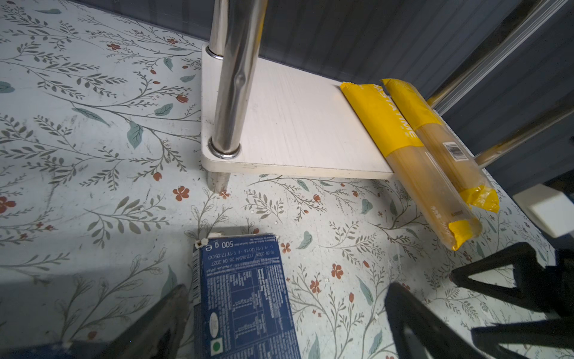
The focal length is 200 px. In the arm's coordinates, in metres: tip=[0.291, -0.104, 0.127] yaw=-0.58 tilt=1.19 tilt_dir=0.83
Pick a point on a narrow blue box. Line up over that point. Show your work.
Narrow blue box: pixel (246, 308)
Spot straight below the gripper: (248, 317)
Gap right in the image ≈ -0.002 m
Gap up in the image ≈ 0.006 m
Image right, in the arm's axes = (cos(yaw), sin(yaw)) = (cos(-0.58), sin(-0.58)) = (0.836, -0.548)
Image up, in the arm's axes = (-sin(yaw), cos(yaw)) = (0.548, 0.836)
Move = gap right × image right + gap up × image up = -0.002 × (0.836, -0.548) + 0.006 × (0.548, 0.836) = (0.002, 0.006) m
New position = tip + move = (0.291, -0.104) + (0.002, 0.006) = (0.293, -0.098) m
Distance to move = √(0.002² + 0.006²) = 0.006 m
Already lined up (within 0.02 m)? 0.006 < 0.02, so yes
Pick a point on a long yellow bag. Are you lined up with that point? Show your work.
Long yellow bag: pixel (453, 222)
Spot straight below the gripper: (248, 317)
Gap right in the image ≈ 0.211 m
Gap up in the image ≈ 0.085 m
Image right, in the arm's axes = (cos(yaw), sin(yaw)) = (cos(-0.58), sin(-0.58)) = (0.836, -0.548)
Image up, in the arm's axes = (-sin(yaw), cos(yaw)) = (0.548, 0.836)
Move = gap right × image right + gap up × image up = 0.211 × (0.836, -0.548) + 0.085 × (0.548, 0.836) = (0.223, -0.045) m
New position = tip + move = (0.291, -0.104) + (0.223, -0.045) = (0.514, -0.149) m
Distance to move = √(0.223² + (-0.045)²) = 0.227 m
Lined up (within 0.02 m)? 0.227 ≥ 0.02, so no
